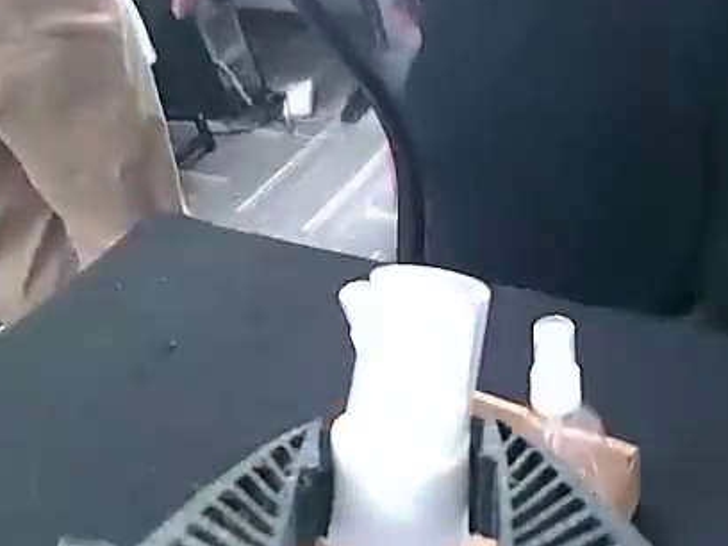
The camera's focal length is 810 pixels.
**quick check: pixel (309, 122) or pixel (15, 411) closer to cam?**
Pixel (15, 411).

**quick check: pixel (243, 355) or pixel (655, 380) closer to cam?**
Pixel (655, 380).

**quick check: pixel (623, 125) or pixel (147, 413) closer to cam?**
Pixel (147, 413).

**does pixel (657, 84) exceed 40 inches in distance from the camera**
No.

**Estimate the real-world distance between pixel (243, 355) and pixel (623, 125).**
15 inches.

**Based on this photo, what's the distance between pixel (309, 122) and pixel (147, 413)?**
61 inches.

